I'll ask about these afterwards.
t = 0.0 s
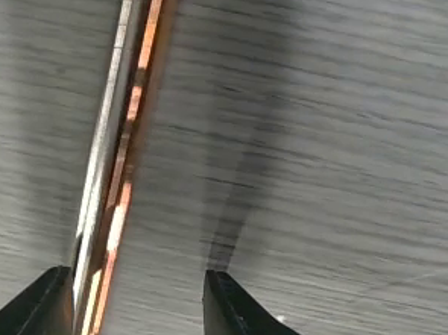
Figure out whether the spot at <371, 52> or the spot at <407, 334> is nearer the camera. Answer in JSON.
{"estimate": "spot at <371, 52>"}
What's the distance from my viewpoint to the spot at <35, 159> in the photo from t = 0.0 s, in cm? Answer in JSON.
{"estimate_cm": 13.2}
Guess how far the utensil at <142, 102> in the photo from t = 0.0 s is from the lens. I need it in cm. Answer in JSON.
{"estimate_cm": 12.2}
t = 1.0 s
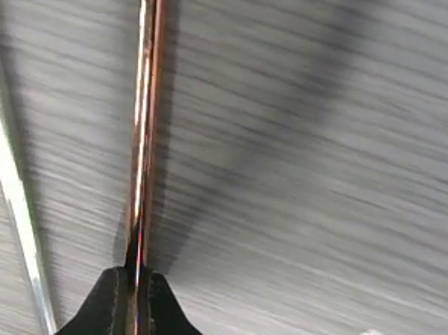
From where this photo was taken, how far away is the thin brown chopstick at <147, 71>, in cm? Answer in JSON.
{"estimate_cm": 10.4}
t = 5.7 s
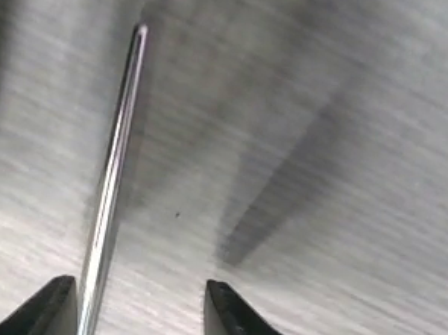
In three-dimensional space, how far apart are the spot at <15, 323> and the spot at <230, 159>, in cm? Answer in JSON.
{"estimate_cm": 5.7}
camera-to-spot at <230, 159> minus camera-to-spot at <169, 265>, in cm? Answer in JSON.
{"estimate_cm": -2.6}
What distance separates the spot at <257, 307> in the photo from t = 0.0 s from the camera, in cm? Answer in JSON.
{"estimate_cm": 11.5}
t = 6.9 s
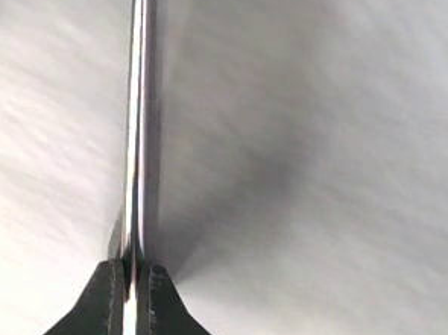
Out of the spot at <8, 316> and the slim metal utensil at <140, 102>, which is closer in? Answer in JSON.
{"estimate": "slim metal utensil at <140, 102>"}
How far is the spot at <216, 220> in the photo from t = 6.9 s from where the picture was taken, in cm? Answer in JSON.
{"estimate_cm": 13.5}
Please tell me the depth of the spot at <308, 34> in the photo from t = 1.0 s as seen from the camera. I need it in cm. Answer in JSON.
{"estimate_cm": 9.6}
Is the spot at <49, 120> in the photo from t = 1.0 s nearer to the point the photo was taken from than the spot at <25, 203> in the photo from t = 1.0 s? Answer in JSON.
{"estimate": true}
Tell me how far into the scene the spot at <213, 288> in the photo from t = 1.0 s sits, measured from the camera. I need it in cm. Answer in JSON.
{"estimate_cm": 14.9}
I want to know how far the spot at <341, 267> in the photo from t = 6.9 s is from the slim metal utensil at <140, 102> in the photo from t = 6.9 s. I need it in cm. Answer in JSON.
{"estimate_cm": 5.9}
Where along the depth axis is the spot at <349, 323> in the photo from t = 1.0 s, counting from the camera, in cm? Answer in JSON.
{"estimate_cm": 14.9}
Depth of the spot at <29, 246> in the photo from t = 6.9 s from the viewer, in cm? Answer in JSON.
{"estimate_cm": 14.8}
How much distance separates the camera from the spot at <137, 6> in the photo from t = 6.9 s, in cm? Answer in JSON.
{"estimate_cm": 11.0}
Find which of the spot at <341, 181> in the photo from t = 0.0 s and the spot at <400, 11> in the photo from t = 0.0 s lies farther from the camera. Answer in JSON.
{"estimate": "spot at <341, 181> in the photo from t = 0.0 s"}
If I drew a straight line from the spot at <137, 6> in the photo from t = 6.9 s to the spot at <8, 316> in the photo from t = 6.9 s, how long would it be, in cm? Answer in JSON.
{"estimate_cm": 10.1}
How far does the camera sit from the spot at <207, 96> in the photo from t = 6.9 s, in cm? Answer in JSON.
{"estimate_cm": 12.0}
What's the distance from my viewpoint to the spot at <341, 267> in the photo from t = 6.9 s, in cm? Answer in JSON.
{"estimate_cm": 13.7}
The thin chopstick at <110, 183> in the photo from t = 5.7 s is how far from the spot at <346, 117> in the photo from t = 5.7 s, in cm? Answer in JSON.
{"estimate_cm": 5.6}
